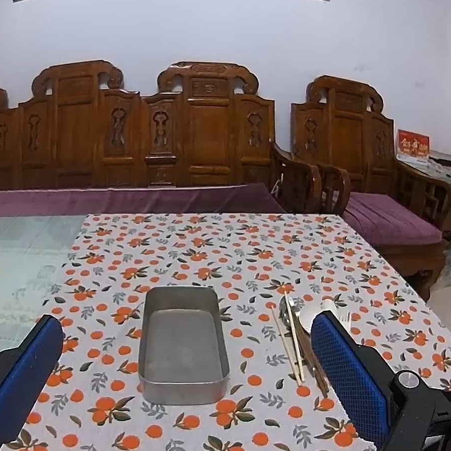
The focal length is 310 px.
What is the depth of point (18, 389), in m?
0.073
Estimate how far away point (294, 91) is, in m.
1.502
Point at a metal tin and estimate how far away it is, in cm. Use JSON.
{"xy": [183, 361], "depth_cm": 44.4}
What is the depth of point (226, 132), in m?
1.526
